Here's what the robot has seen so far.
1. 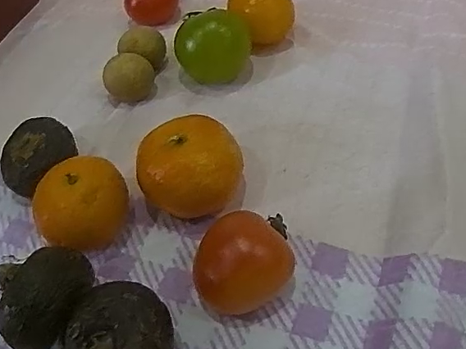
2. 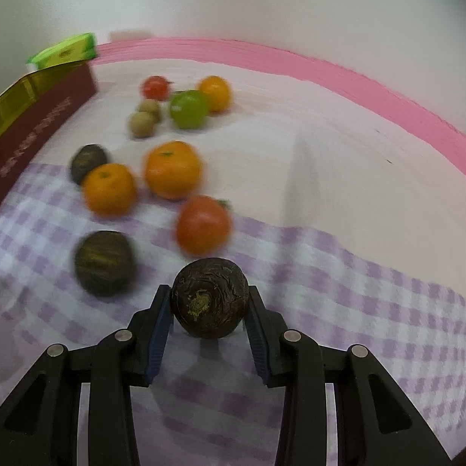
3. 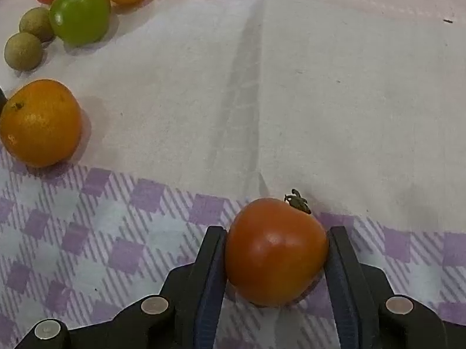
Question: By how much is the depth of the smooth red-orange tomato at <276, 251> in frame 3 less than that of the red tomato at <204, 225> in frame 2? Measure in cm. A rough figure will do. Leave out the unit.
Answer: 2

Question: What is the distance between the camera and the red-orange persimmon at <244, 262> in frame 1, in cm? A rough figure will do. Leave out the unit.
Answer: 16

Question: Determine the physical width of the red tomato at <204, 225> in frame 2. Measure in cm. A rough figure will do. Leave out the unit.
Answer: 3

